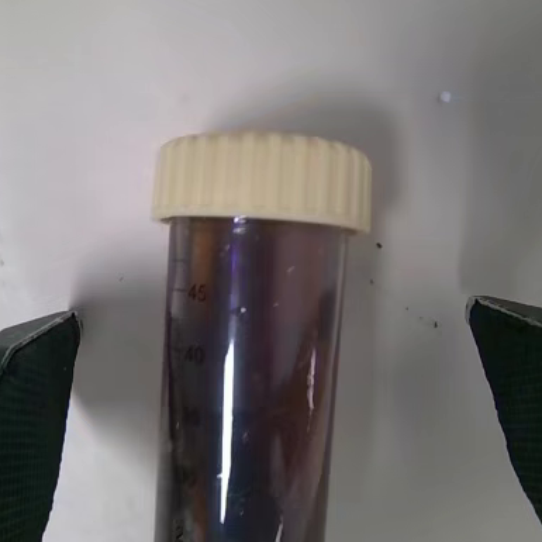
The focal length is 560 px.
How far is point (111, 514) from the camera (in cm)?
10.2
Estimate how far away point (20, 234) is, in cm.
10.0
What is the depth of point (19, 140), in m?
0.099
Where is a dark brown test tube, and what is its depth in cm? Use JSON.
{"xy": [256, 423], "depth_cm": 7.5}
